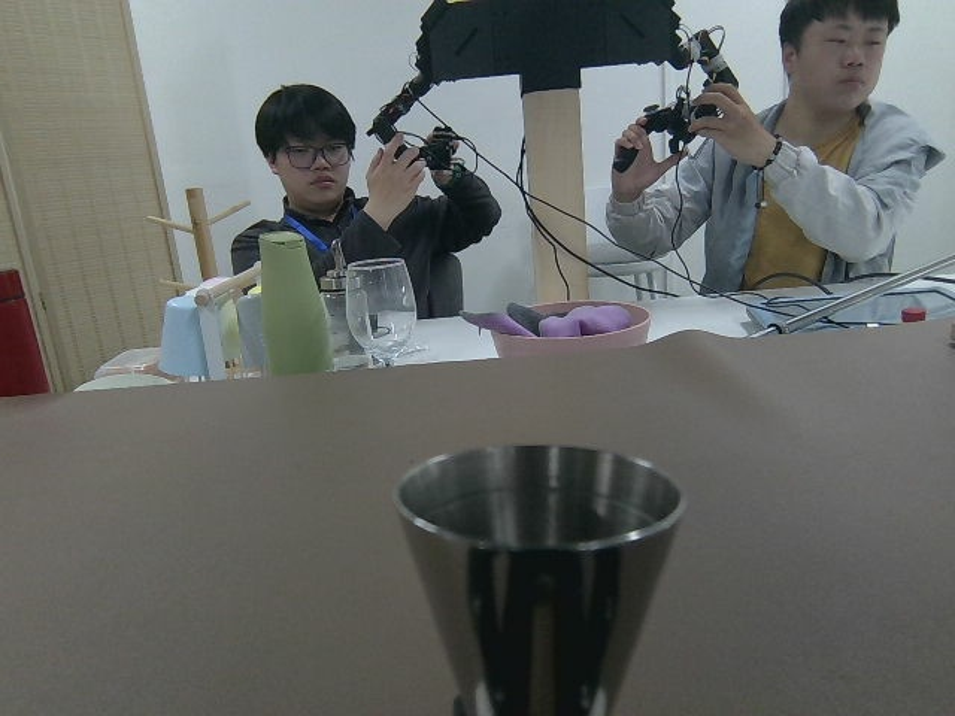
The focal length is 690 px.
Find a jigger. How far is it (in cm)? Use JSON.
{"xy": [572, 597], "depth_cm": 16.0}
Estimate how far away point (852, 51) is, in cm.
127.5
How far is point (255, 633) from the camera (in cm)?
30.1
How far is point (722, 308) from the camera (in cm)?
123.1
